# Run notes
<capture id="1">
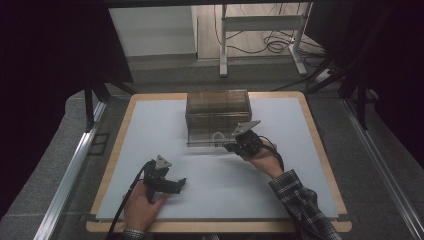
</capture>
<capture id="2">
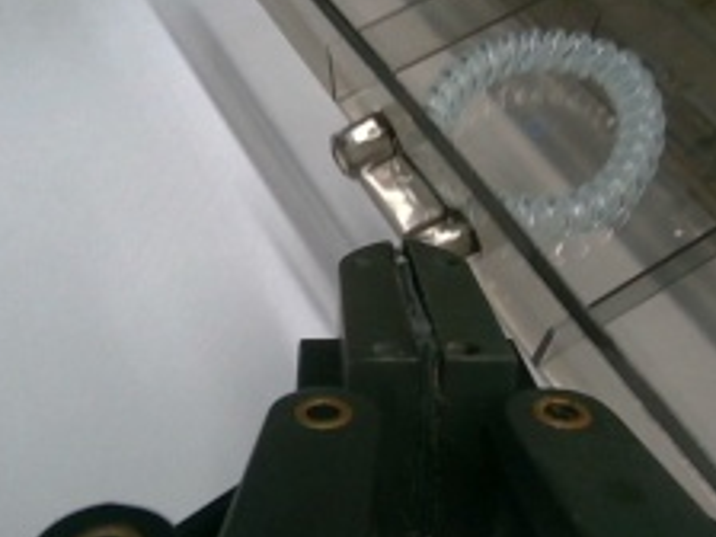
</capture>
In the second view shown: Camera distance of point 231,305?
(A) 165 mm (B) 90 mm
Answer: A
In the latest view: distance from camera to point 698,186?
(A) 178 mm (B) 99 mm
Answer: A
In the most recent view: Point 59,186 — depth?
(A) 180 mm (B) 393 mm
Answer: A
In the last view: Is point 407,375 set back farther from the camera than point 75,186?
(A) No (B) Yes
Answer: A
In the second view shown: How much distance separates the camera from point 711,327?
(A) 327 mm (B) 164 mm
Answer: B
